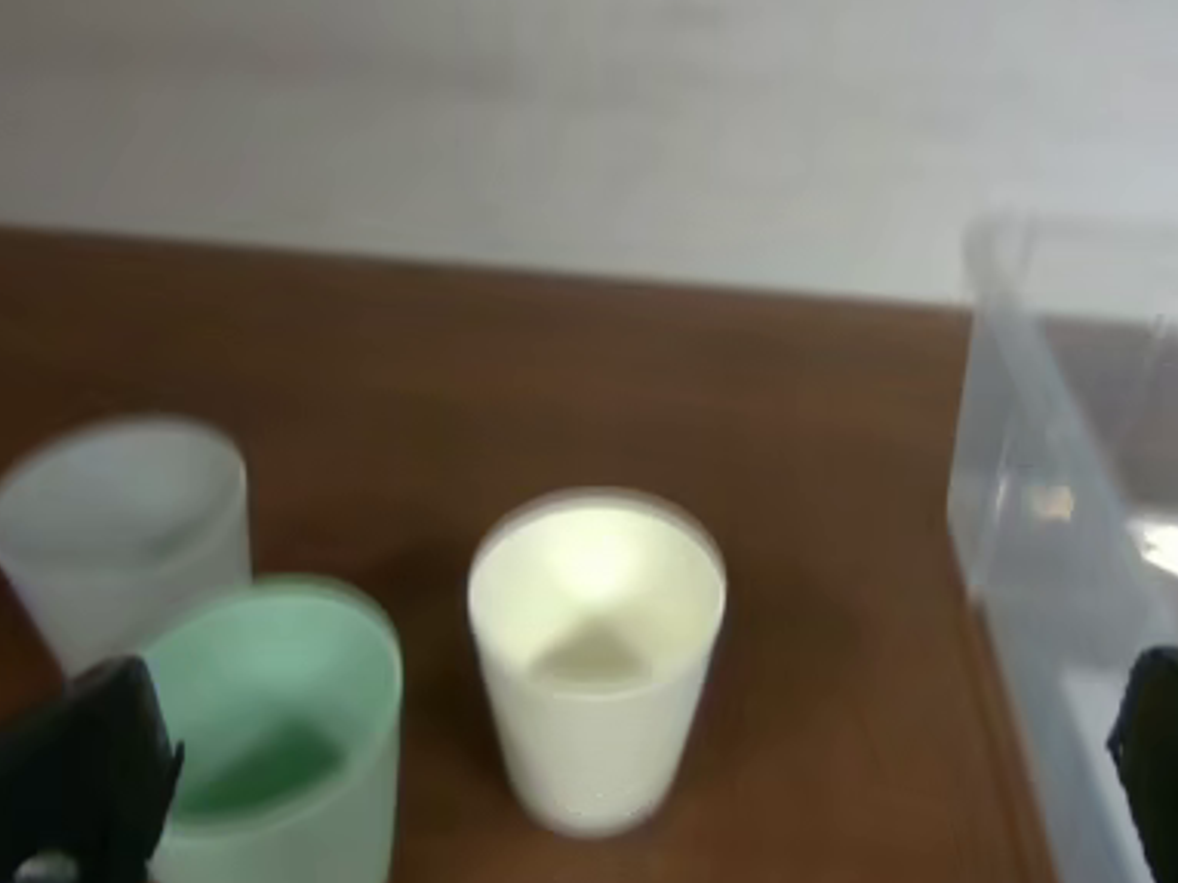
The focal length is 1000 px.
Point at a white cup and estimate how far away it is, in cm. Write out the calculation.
Location: (601, 576)
Edge pixels: (596, 490), (596, 835)
Apparent size = 835 - 490 = 345 px
Actual size ≈ 10.9 cm
Distance = focal length × actual size / apparent size = 1000 × 10.9 / 345 = 31.6 cm
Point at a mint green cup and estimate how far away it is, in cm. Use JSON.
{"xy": [278, 675], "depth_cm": 29.8}
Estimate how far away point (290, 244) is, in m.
0.673
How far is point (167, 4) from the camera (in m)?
0.598
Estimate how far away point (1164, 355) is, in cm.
43.7
